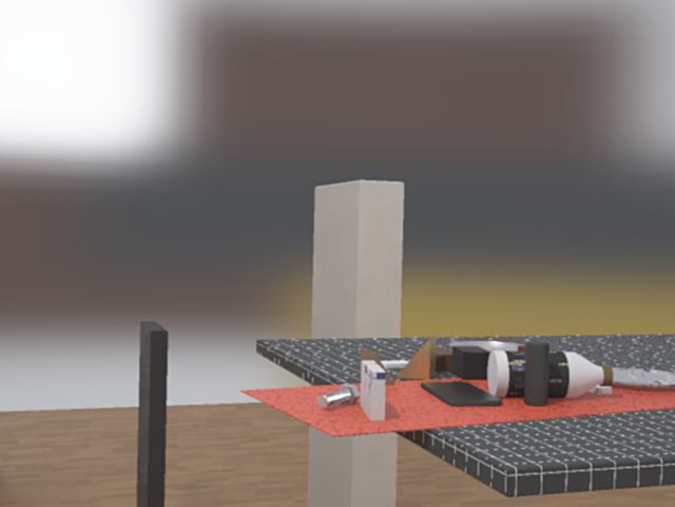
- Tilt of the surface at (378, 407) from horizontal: 90 deg
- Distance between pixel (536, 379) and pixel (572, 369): 7 cm
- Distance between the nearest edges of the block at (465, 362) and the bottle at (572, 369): 11 cm
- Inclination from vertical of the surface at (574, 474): 0 deg
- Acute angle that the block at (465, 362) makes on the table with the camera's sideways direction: 84 deg
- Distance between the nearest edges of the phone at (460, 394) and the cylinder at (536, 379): 3 cm
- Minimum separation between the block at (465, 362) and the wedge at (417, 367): 3 cm
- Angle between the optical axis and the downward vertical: 89 deg
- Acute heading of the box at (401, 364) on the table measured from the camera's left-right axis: 28 deg
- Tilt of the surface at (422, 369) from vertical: 0 deg
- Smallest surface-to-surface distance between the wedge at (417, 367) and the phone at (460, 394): 6 cm
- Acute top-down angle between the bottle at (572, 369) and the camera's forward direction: 87 deg
